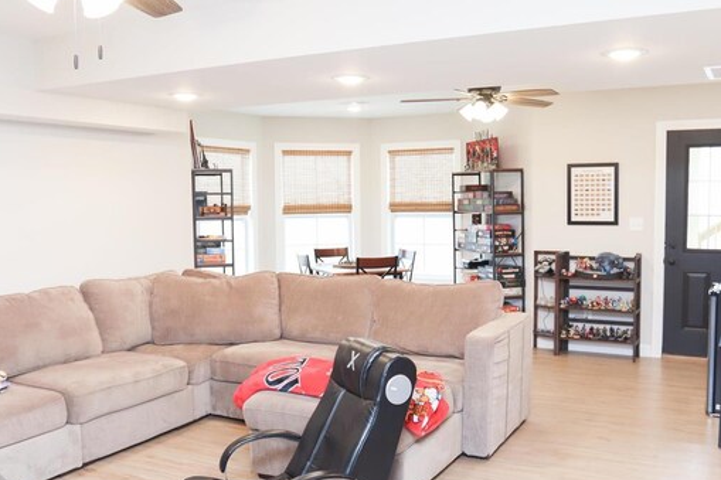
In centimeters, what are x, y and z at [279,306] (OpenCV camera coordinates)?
(-60, 50, 521)

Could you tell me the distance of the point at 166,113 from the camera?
19.4ft

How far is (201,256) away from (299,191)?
94.4 inches

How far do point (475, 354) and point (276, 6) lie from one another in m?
2.23

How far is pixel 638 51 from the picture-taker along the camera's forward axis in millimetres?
3615

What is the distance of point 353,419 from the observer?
2.98 m

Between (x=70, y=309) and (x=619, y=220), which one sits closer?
(x=70, y=309)

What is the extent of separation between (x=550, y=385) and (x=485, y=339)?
197cm

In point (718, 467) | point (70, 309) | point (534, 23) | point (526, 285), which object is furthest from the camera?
point (526, 285)

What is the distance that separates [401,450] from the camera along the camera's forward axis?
332 centimetres

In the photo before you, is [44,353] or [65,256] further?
[65,256]

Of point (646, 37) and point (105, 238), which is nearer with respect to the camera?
point (646, 37)

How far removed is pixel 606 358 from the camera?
6409 millimetres

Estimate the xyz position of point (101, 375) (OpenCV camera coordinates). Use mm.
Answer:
(-1536, 808, 4143)

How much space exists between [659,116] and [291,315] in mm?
3805

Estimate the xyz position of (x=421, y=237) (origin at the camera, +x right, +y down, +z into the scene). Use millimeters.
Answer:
(780, -35, 8843)

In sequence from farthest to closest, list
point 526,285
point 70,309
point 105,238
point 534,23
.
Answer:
point 526,285 > point 105,238 > point 70,309 > point 534,23

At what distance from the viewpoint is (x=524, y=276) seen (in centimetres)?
711

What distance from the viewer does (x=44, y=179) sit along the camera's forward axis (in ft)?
16.9

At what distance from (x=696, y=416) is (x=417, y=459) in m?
2.34

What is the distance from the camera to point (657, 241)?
6.32m

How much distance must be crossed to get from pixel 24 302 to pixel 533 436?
3.34 meters

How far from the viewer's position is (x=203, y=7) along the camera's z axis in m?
4.12
